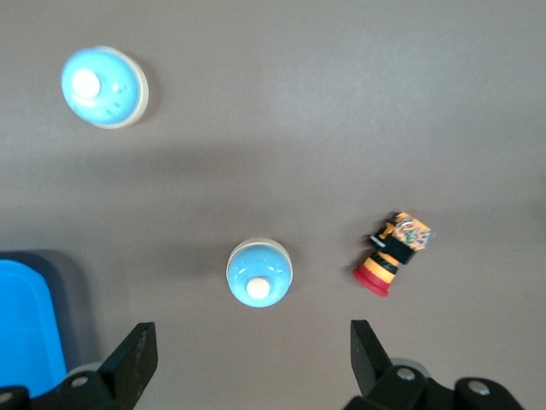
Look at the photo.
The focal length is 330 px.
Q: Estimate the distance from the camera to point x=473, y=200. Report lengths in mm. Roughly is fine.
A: 313
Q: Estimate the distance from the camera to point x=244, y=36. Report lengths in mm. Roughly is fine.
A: 279
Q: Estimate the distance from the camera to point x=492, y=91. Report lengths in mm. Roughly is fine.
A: 291
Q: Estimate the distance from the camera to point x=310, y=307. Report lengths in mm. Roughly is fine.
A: 338
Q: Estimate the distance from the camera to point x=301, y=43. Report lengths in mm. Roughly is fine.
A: 280
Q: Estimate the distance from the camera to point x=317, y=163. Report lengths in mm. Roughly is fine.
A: 304
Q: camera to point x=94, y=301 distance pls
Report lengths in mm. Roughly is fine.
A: 333
